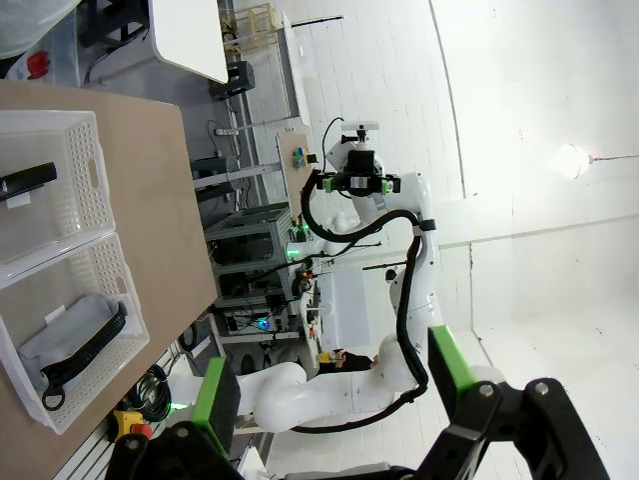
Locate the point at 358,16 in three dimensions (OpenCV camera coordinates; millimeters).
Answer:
(464, -2739, 3729)

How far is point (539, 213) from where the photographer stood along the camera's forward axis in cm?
396.2

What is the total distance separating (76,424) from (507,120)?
4601 millimetres

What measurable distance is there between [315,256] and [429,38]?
296.7 centimetres

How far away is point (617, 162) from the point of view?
3.561 metres

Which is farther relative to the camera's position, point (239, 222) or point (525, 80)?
point (525, 80)

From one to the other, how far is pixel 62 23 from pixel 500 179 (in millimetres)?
4426

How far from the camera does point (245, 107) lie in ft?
13.971

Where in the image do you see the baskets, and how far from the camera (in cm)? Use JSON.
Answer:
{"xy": [86, 181], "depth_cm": 53.2}

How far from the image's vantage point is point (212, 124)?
10.815 feet

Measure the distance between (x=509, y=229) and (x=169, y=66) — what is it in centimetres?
409.0

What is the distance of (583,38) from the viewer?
3240 millimetres

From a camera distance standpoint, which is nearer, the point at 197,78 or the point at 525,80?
the point at 197,78

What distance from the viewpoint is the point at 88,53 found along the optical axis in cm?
153.3

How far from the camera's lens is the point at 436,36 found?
3.648 meters

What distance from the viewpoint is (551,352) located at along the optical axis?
138.82 inches

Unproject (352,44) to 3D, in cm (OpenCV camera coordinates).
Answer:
(38.8, -237.8, 383.5)

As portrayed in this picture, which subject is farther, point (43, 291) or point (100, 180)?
point (100, 180)
